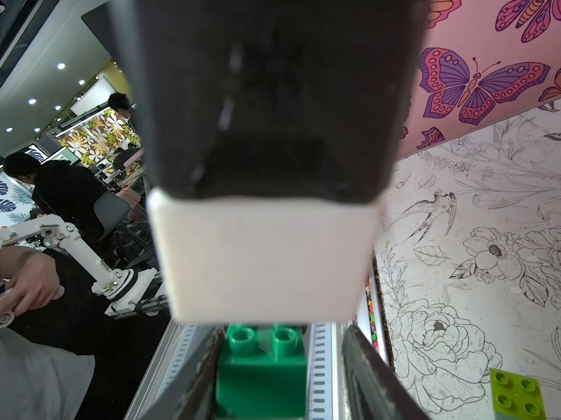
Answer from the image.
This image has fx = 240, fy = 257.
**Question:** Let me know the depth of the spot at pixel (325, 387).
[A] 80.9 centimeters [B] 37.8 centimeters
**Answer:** B

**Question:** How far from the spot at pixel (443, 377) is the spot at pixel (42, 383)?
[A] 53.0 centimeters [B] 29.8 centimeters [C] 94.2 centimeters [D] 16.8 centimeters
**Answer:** C

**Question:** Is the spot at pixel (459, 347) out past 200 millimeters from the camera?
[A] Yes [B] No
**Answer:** A

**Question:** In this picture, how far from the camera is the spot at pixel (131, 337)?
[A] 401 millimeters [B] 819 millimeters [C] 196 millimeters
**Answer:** B

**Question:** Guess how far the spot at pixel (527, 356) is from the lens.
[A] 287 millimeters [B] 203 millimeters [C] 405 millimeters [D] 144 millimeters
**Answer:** A

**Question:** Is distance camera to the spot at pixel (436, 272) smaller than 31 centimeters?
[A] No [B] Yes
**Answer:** A

